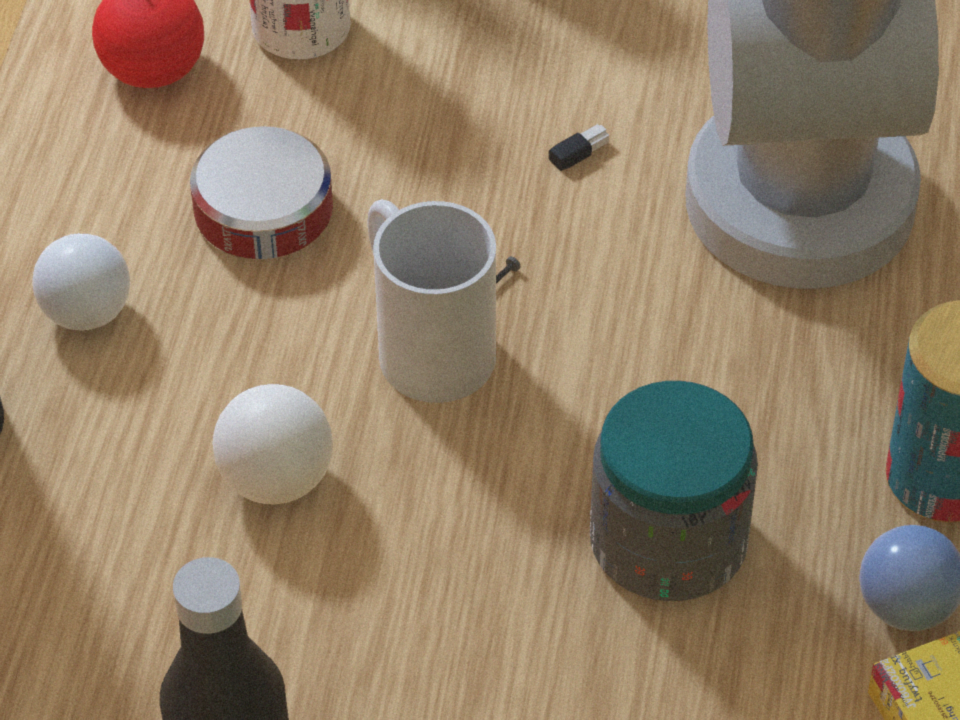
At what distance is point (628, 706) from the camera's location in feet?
4.83

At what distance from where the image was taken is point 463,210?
156.1cm

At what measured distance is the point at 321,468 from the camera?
1526 mm

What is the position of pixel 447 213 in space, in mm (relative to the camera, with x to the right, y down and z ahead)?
(-18, -83, 1568)

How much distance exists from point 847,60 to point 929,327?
0.543 feet

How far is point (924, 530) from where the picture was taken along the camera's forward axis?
4.846ft

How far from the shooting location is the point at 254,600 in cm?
151.4

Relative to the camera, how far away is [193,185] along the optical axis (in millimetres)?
1662

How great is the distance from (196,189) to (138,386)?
0.431ft

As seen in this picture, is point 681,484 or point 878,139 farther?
point 878,139

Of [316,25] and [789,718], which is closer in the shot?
[789,718]

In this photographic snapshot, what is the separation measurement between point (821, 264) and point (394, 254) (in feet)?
0.84

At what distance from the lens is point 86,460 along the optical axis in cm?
157.4

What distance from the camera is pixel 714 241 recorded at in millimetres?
1655

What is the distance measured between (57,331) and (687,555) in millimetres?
413

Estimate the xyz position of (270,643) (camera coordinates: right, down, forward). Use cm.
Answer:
(-11.3, 15.3, 149.7)

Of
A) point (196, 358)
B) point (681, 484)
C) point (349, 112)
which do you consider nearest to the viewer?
point (681, 484)
